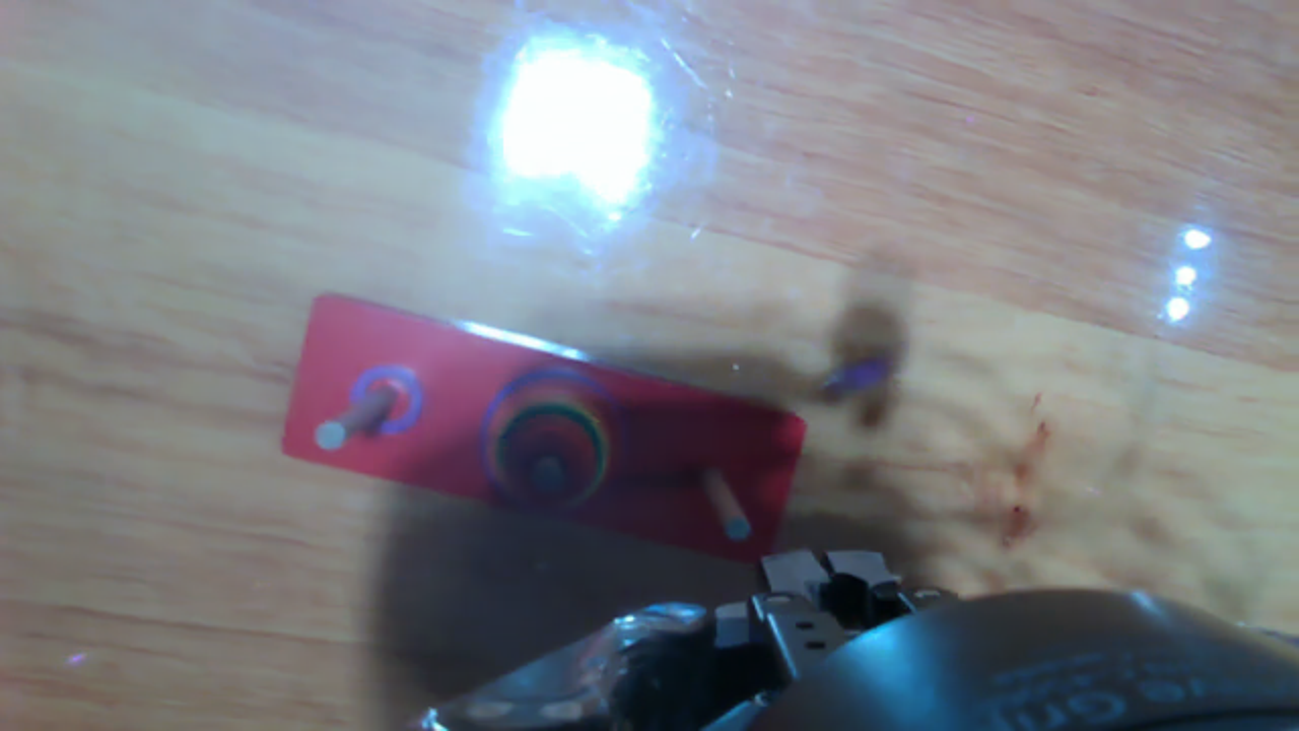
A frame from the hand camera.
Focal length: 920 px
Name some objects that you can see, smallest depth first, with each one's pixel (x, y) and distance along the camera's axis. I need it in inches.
- red peg board: [664, 433]; 13.3 in
- small purple object: [867, 374]; 13.6 in

